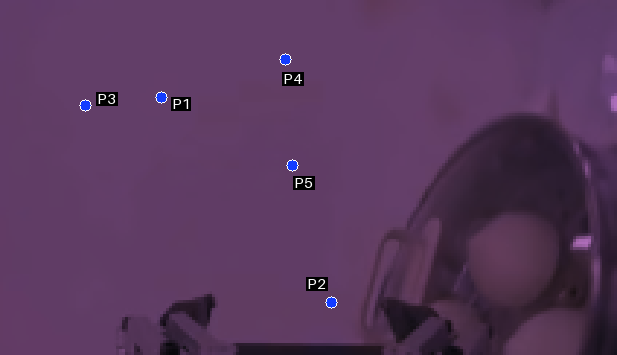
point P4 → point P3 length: 336 millimeters
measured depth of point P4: 750 millimeters
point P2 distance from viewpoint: 660 millimeters
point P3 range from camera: 674 millimeters
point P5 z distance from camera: 711 millimeters
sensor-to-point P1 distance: 701 millimeters
